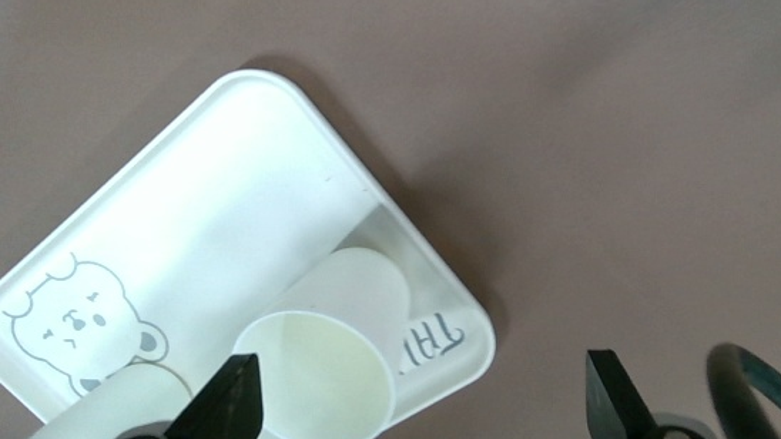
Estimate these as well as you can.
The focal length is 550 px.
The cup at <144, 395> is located 271mm from the end effector's fingertips.
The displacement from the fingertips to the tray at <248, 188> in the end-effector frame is 107mm left, 26mm up and 152mm forward.
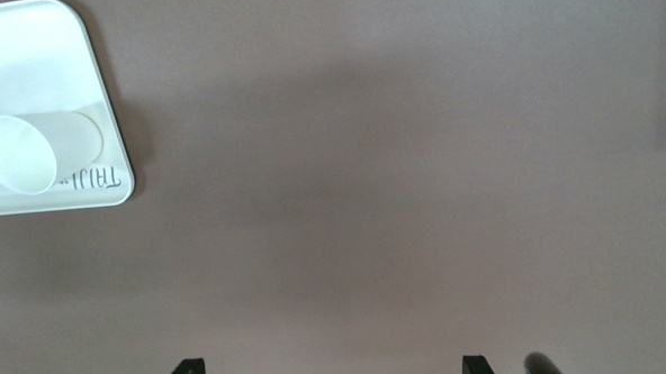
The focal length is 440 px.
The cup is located 432mm from the end effector's fingertips.
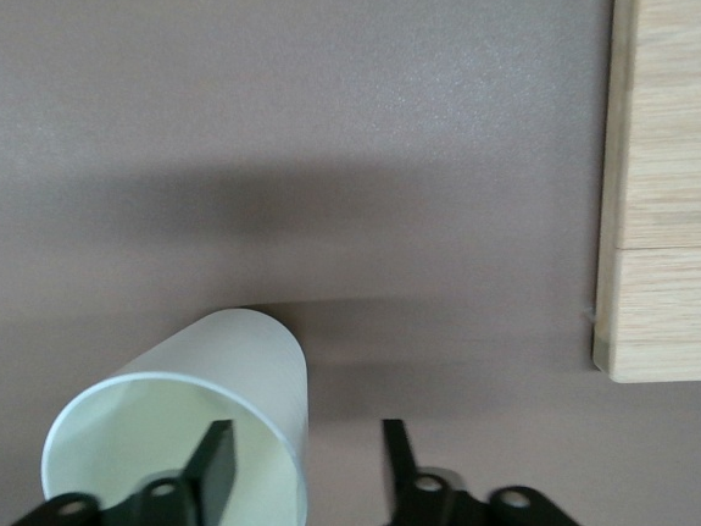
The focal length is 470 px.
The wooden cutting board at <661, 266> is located 144mm from the end effector's fingertips.
